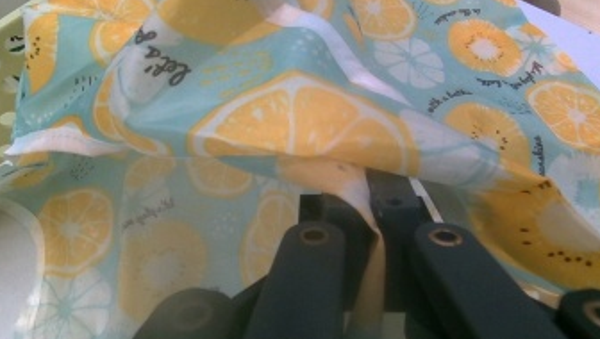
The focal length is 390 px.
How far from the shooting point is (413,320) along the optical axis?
0.231 ft

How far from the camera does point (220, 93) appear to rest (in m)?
0.10

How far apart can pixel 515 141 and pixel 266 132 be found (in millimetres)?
133

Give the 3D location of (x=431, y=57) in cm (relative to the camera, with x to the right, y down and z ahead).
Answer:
(6.8, -5.8, 19.6)

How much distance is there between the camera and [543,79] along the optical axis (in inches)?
7.63

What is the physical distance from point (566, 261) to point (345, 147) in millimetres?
76

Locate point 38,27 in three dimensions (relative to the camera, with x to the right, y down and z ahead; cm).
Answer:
(-10.9, -6.0, 16.5)

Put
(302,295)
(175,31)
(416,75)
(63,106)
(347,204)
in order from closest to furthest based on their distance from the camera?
(302,295)
(347,204)
(175,31)
(63,106)
(416,75)

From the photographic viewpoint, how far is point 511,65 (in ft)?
0.65

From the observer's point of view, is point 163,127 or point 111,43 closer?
point 163,127

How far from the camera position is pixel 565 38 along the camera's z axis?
231 mm

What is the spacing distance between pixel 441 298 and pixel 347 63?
7.3 centimetres

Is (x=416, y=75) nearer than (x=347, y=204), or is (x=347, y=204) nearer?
(x=347, y=204)

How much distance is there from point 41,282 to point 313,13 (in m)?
0.17

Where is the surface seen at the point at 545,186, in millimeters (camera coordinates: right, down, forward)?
(65, 4, 99)

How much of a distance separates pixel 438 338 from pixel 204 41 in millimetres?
97

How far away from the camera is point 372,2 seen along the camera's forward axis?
21.1 cm

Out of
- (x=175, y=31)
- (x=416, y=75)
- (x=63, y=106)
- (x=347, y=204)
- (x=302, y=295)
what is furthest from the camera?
(x=416, y=75)

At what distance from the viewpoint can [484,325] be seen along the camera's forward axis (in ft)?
0.16

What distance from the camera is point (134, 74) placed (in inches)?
4.29

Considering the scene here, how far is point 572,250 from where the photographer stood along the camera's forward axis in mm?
107

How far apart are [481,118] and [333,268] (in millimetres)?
145

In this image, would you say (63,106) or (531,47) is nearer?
(63,106)
